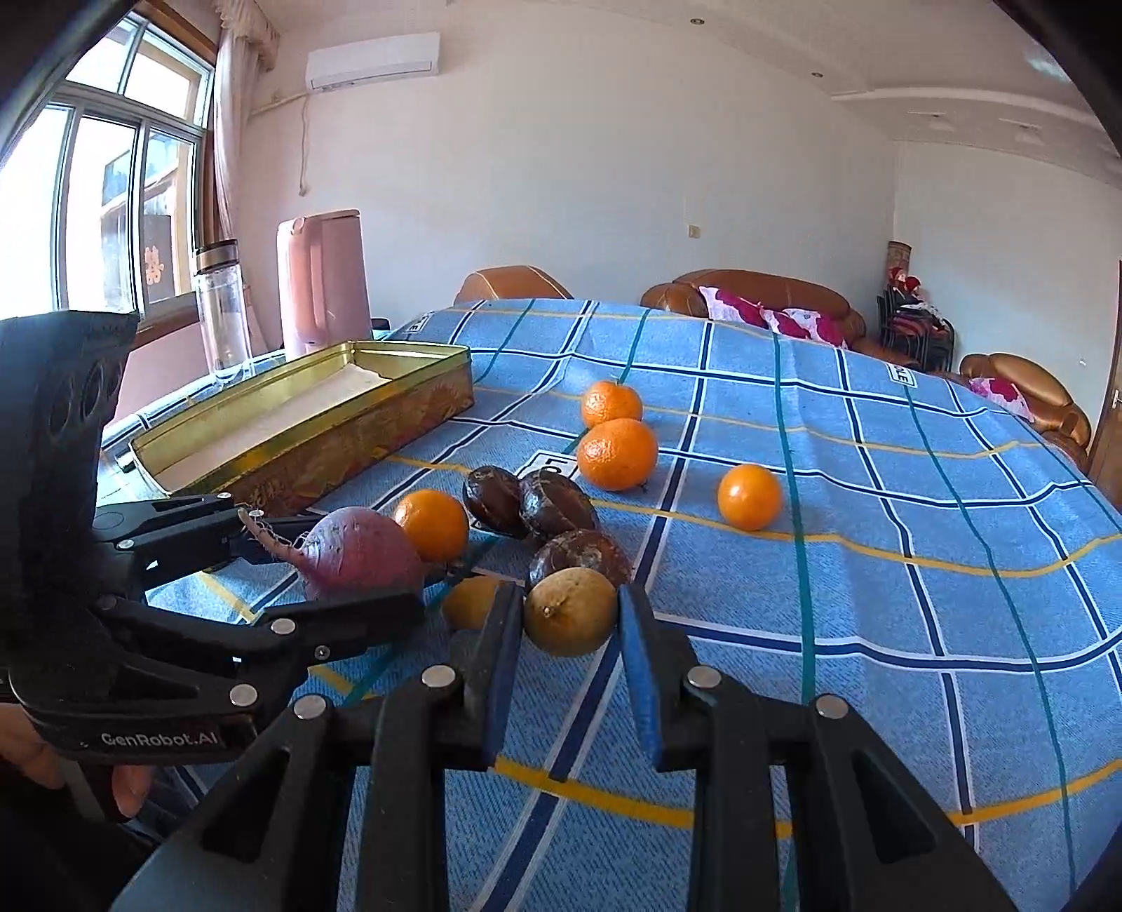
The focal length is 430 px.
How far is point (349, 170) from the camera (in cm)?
176.1
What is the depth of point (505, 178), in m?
2.073
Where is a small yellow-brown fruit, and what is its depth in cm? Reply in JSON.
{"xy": [570, 611], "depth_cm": 10.9}
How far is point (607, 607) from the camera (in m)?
0.112
